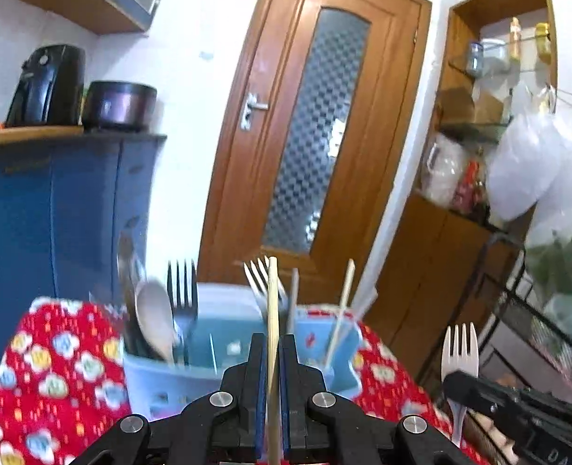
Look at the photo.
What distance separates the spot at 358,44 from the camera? 1.20 metres
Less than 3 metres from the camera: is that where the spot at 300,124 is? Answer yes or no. yes
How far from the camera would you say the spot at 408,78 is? 1.25 metres
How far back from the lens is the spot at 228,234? 1.43 metres
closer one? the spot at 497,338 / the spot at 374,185 the spot at 497,338
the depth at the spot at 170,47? 1.12 metres
